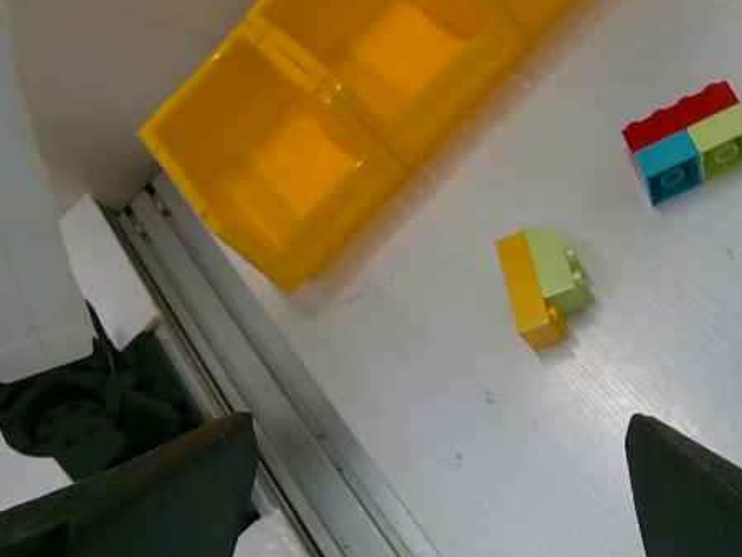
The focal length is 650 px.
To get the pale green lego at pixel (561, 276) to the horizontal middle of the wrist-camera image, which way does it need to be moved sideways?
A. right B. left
B
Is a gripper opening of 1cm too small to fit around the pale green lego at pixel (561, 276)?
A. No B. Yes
B
